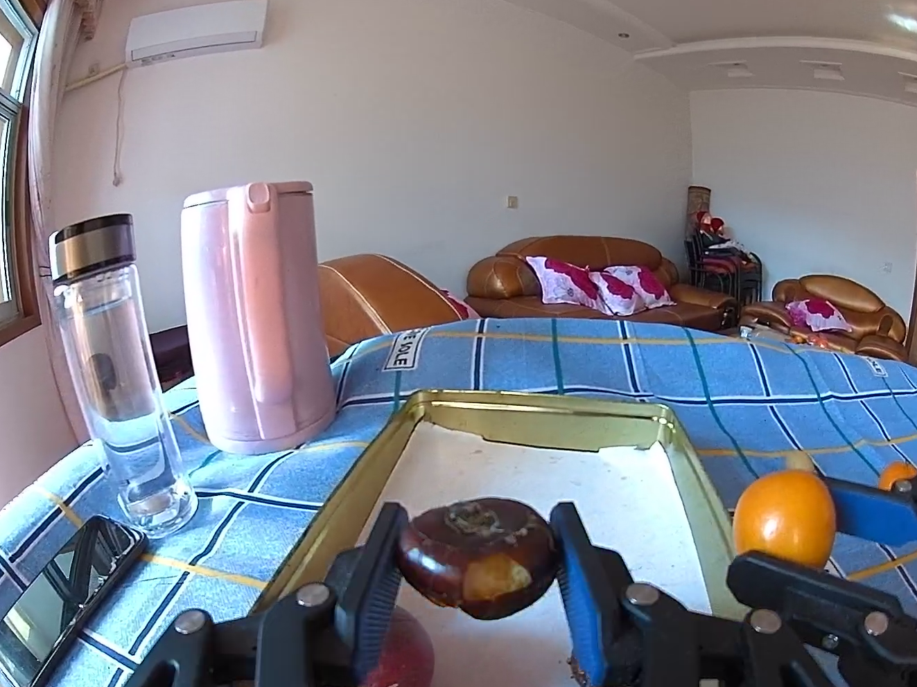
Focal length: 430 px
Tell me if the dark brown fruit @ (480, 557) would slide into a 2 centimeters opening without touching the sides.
No
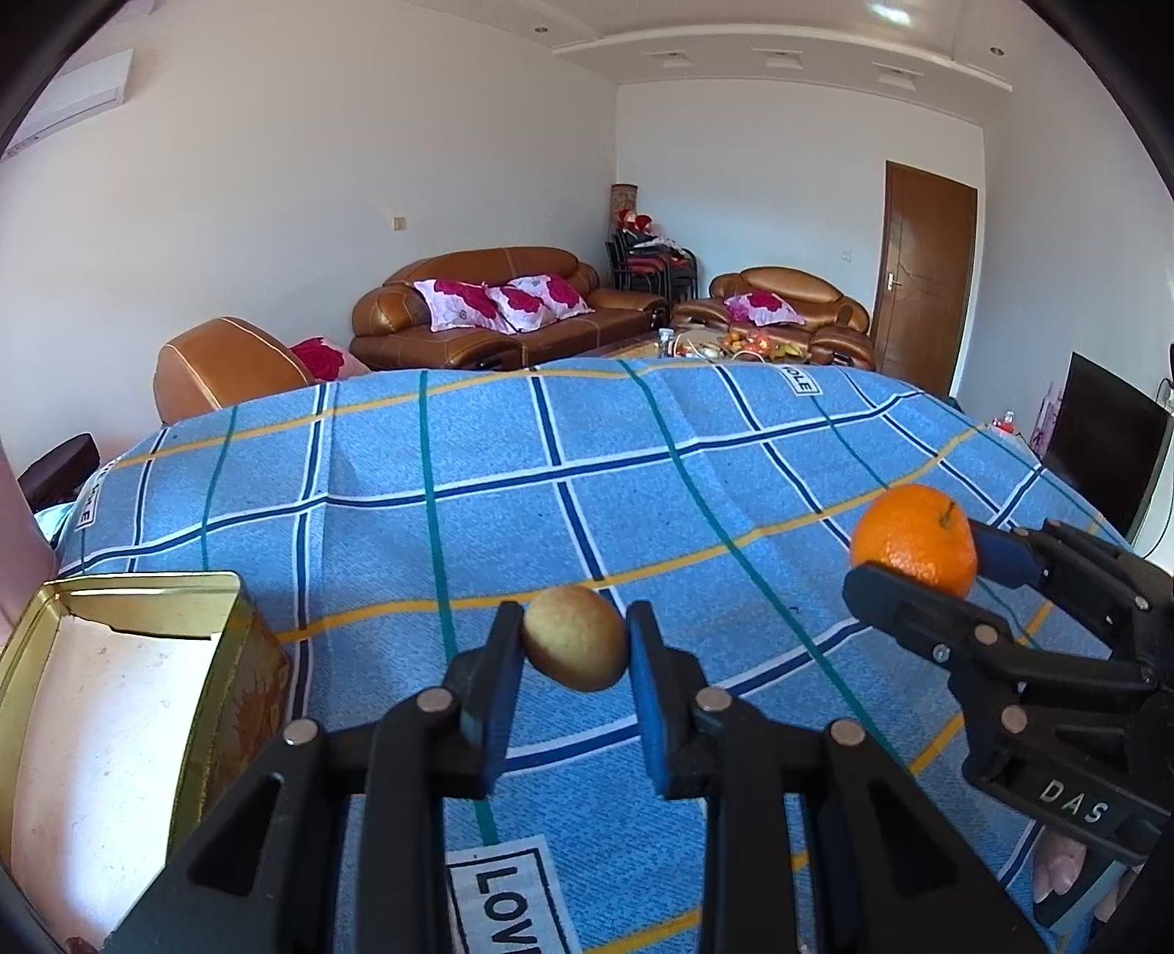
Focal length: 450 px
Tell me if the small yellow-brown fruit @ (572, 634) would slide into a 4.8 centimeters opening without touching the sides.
Yes
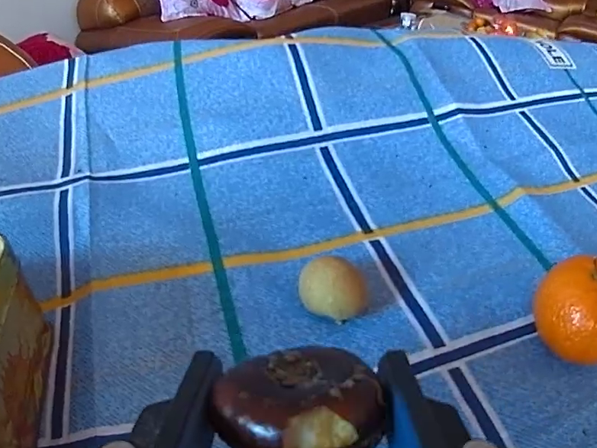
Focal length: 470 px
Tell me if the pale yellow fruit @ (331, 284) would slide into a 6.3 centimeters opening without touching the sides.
Yes
